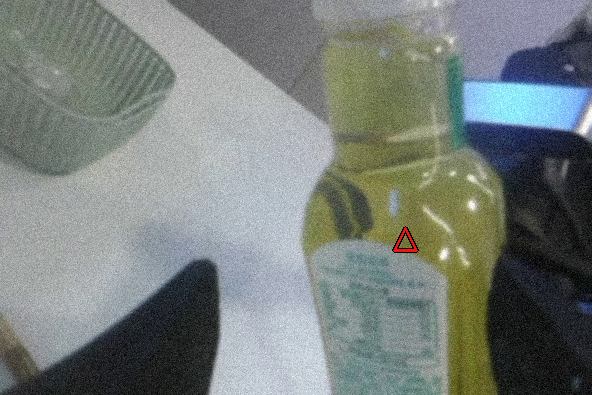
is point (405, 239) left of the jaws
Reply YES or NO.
NO

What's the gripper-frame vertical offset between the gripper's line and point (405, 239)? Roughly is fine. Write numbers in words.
Up by one centimetre

